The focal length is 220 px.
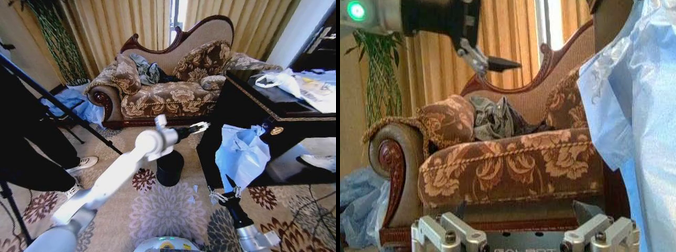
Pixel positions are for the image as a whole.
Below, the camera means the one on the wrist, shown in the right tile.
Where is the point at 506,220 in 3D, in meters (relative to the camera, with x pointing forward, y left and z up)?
(1.122, 0.008, -0.359)

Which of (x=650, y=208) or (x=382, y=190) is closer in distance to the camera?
(x=650, y=208)

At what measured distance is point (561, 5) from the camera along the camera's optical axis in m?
2.431

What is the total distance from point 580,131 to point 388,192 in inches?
44.84

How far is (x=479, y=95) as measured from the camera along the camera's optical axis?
2.012m

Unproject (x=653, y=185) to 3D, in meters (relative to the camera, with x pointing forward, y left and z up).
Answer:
(0.212, -0.139, -0.043)

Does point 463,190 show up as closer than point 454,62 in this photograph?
Yes

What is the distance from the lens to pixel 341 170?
2.560 metres

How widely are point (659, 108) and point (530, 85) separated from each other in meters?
1.773

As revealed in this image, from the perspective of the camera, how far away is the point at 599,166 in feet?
3.149

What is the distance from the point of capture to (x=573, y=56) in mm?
1900

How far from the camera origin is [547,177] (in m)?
0.996

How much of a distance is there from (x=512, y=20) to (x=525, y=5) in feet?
0.625

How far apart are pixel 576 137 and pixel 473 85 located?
1.286 meters

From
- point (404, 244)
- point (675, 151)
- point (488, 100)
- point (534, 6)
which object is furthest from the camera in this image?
point (534, 6)

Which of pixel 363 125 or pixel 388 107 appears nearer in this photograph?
pixel 388 107

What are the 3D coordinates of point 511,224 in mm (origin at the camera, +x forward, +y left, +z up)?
(1073, -19, -359)

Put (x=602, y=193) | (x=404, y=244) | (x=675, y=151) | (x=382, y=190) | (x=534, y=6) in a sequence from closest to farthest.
1. (x=675, y=151)
2. (x=602, y=193)
3. (x=404, y=244)
4. (x=382, y=190)
5. (x=534, y=6)

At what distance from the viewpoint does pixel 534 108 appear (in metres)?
1.886

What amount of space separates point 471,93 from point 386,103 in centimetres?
85.7

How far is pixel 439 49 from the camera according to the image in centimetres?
277.1

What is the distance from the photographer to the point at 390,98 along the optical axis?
2183 mm

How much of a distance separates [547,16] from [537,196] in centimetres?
196.8
